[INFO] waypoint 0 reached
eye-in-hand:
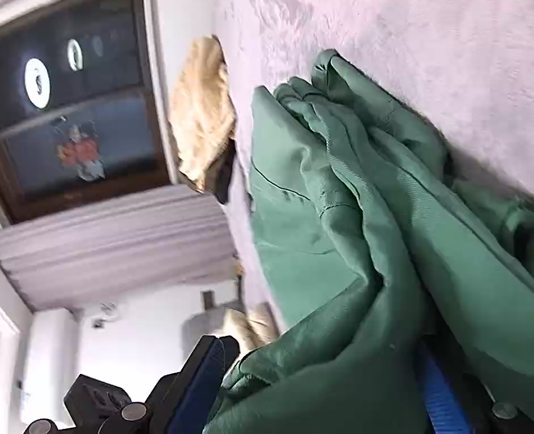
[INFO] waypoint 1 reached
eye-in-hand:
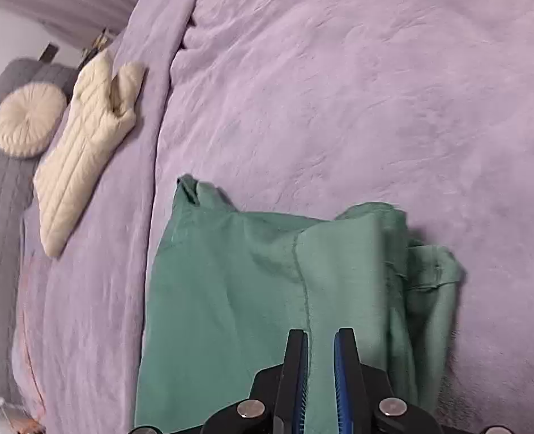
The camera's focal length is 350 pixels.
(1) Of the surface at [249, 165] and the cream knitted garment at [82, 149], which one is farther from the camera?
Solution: The cream knitted garment at [82, 149].
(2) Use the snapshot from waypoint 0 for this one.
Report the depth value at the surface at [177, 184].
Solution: About 2.21 metres.
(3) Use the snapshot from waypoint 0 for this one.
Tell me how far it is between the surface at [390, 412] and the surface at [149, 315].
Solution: About 2.54 metres.
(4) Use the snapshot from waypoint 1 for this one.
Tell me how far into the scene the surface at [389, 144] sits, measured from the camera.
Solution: About 0.24 metres.
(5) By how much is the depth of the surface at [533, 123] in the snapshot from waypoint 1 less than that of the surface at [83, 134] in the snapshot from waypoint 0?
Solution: 1.84 metres.
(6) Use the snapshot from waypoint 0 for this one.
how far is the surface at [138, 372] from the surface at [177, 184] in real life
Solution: About 1.24 metres.
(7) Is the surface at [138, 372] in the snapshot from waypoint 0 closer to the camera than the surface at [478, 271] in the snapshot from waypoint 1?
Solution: No.
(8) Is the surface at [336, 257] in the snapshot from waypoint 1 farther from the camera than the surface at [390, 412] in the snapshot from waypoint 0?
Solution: Yes.
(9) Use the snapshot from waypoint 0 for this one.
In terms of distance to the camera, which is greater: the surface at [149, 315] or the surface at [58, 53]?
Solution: The surface at [149, 315].
